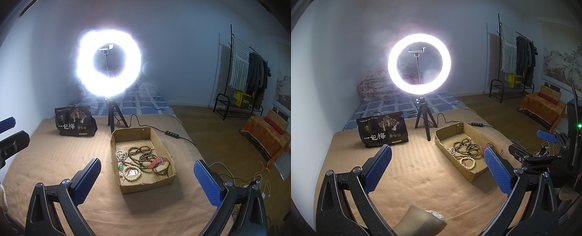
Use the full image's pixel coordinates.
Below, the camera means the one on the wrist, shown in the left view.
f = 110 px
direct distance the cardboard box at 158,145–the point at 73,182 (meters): 0.379
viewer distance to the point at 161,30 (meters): 1.233
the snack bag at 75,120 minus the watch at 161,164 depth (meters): 0.129
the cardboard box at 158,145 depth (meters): 0.428
